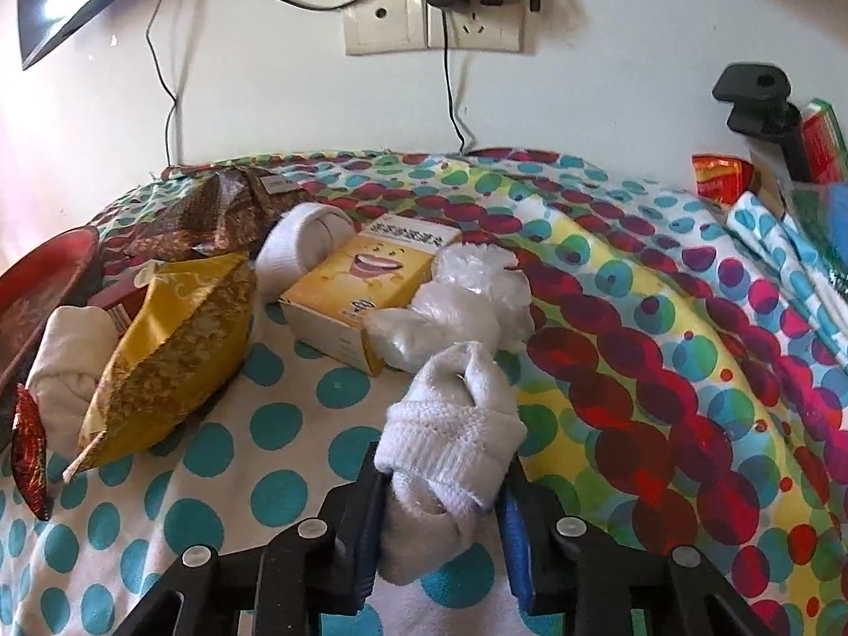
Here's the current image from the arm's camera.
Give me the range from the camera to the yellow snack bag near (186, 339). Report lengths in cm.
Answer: 11.4 cm
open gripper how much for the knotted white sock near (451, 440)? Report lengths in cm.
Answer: 3.3 cm
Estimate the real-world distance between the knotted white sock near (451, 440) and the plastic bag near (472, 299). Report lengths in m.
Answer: 0.073 m
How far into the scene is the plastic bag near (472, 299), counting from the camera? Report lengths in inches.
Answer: 6.0 in
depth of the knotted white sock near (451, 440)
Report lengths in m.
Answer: 0.093 m
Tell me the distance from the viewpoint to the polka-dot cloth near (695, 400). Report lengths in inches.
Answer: 6.0 in
